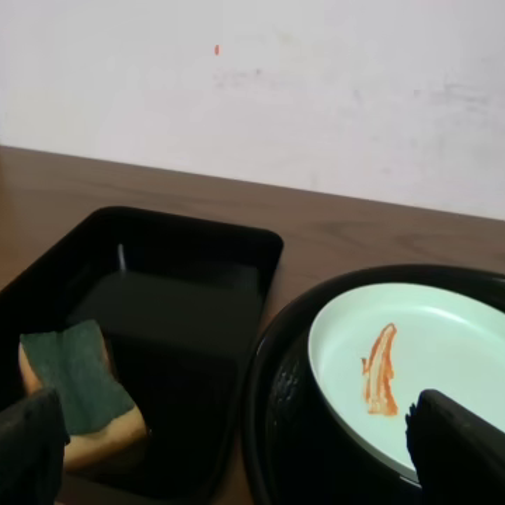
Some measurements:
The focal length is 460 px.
1. How far do the fingertips need to slide left or right to match up with the smeared plate @ x=463, y=351, in cm?
right 17.9 cm
2. How far do the fingertips need to slide left or right to match up with the tray @ x=307, y=465, in cm?
right 4.2 cm
3. How far do the fingertips need to slide left or right to match up with the dark green sponge @ x=63, y=352, in cm?
left 11.4 cm
4. Going by the picture from the wrist, should the gripper shift up or shift down to point at the tray @ x=307, y=465?
down
5. Forward gap along the gripper's axis between gripper tips and the smeared plate @ x=463, y=351, in cm?
21.8 cm
